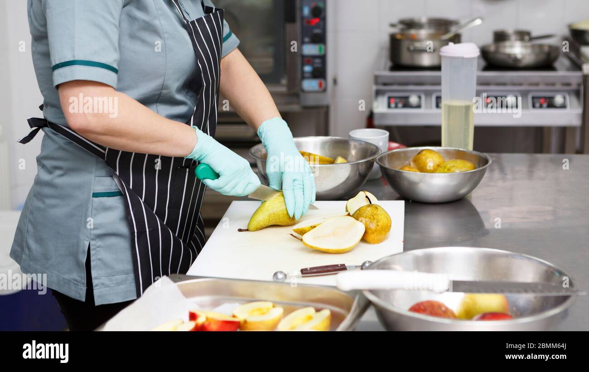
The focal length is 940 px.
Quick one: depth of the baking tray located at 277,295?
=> about 52.6in
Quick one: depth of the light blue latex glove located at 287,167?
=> about 69.1in
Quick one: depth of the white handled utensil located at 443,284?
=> about 49.8in
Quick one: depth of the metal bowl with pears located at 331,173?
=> about 71.5in
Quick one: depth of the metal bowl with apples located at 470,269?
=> about 55.4in
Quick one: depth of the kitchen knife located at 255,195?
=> about 69.9in
